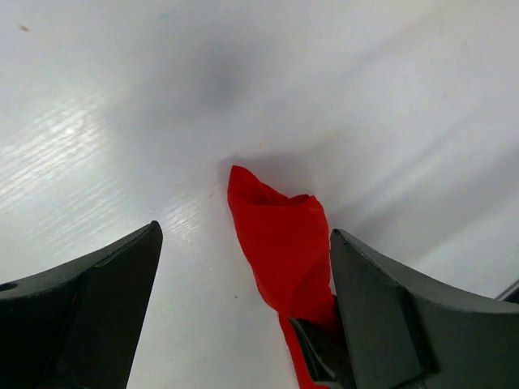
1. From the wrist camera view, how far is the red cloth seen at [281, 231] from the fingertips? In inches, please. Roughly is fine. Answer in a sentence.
From the fingertips, the distance to the red cloth seen at [281, 231] comes to 5 in.
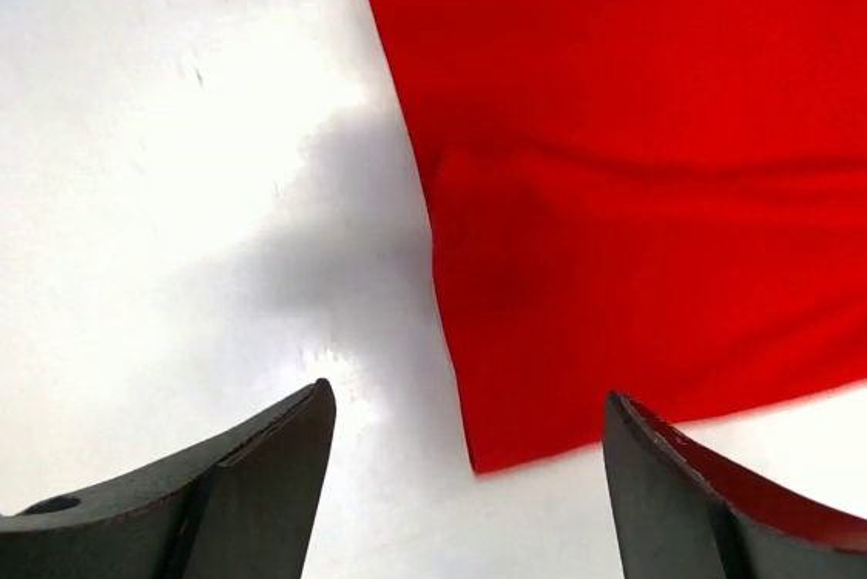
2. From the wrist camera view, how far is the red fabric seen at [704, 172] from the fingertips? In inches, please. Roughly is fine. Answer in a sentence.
From the fingertips, the distance to the red fabric seen at [704, 172] comes to 6 in.
